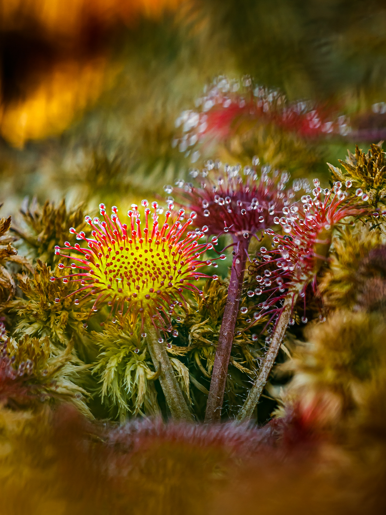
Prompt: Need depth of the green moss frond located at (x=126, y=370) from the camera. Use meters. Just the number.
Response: 0.046

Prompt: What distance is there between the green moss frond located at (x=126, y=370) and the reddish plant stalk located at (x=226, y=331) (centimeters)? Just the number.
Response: 0.9

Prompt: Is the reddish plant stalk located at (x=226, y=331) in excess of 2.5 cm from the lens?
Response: yep

